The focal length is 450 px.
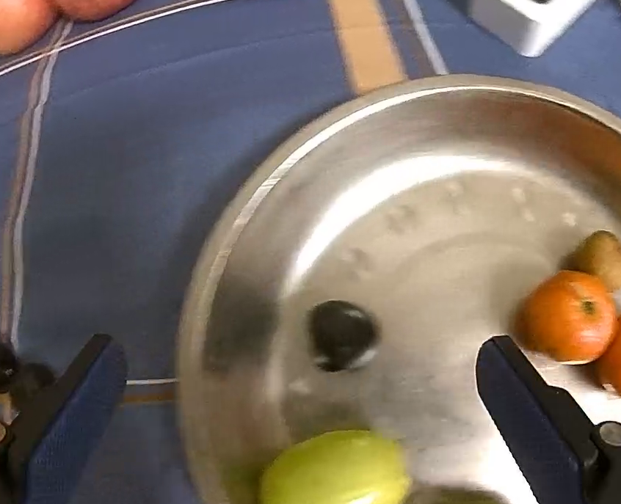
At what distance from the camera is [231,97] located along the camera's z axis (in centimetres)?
21.8

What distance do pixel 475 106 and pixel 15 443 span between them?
7.61 inches

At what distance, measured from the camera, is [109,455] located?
0.172 m

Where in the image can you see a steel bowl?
(447, 121)

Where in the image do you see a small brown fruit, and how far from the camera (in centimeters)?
(602,258), 15.4 centimeters

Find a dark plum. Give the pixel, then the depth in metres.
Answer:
[341, 335], 0.161 metres

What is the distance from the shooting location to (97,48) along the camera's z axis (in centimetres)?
24.7

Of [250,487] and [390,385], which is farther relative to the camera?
[390,385]

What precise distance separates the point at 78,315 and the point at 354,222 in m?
0.136

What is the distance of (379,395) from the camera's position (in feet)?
0.558

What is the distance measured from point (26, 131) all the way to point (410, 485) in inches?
11.17

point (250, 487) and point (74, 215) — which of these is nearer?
point (250, 487)

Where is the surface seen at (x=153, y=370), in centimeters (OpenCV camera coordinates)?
(-6.7, 5.2, 18.2)

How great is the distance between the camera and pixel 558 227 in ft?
0.589

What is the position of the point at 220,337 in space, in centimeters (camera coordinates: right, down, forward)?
(-3.3, 3.2, 16.1)

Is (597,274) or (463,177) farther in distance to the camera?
(463,177)

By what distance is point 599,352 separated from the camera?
141 mm

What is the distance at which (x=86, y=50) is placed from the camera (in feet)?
0.815

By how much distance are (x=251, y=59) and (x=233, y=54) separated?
12 millimetres

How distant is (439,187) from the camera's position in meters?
0.191
